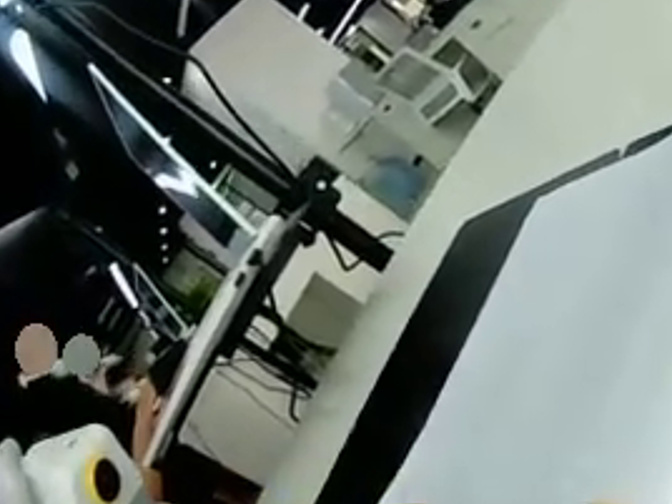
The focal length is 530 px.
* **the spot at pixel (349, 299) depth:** 1.9 meters
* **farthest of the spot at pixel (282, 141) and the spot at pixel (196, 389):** the spot at pixel (282, 141)
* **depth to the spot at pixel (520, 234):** 0.3 meters
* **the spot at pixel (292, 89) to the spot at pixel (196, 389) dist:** 4.2 meters
